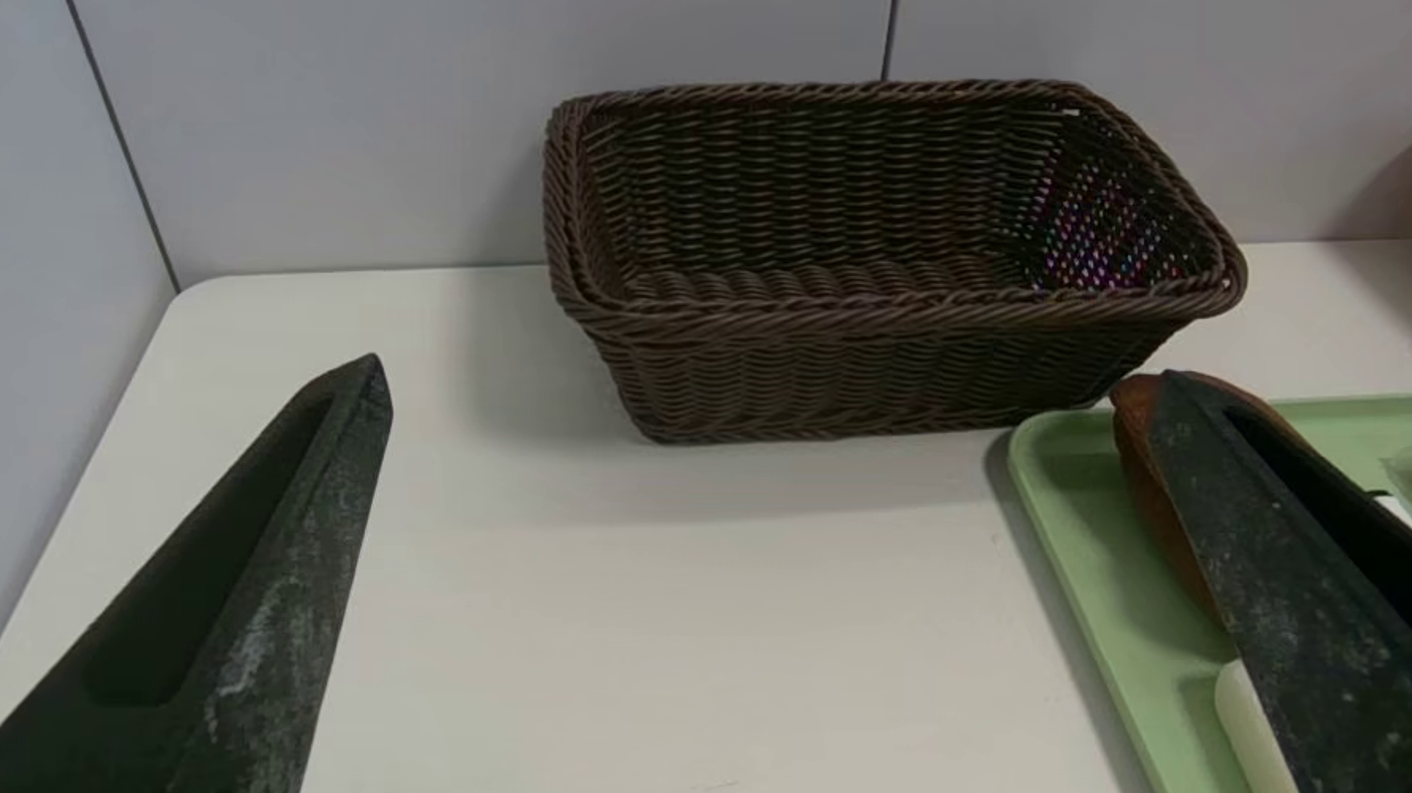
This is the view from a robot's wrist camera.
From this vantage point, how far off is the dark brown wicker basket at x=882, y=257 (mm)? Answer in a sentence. The dark brown wicker basket at x=882, y=257 appears at a camera distance of 595 mm.
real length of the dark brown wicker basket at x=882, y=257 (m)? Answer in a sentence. The longest measurement of the dark brown wicker basket at x=882, y=257 is around 0.294 m.
